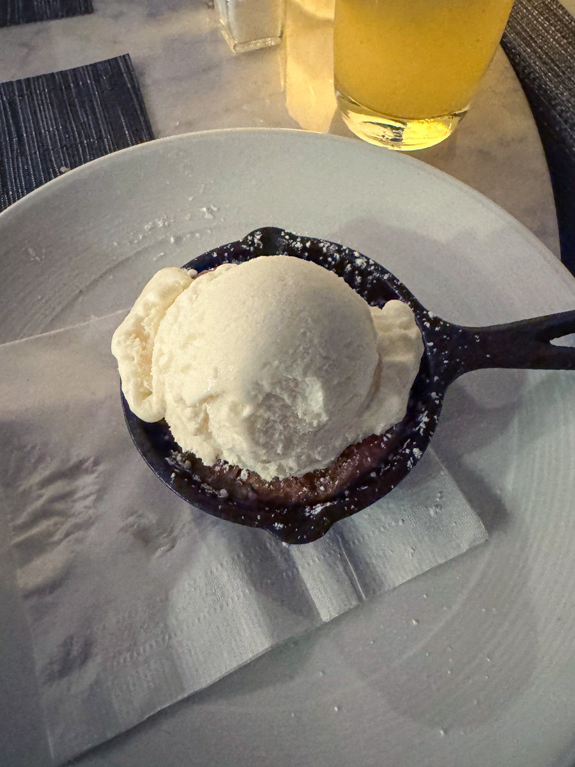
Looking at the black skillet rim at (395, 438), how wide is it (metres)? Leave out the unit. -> 0.119
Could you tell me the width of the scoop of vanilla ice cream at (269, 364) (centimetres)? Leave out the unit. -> 11.2
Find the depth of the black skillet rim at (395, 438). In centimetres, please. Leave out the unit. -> 28.1
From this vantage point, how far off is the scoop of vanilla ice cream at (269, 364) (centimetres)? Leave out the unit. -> 25.4
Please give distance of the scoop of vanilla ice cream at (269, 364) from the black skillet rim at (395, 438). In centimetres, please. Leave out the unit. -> 6.3
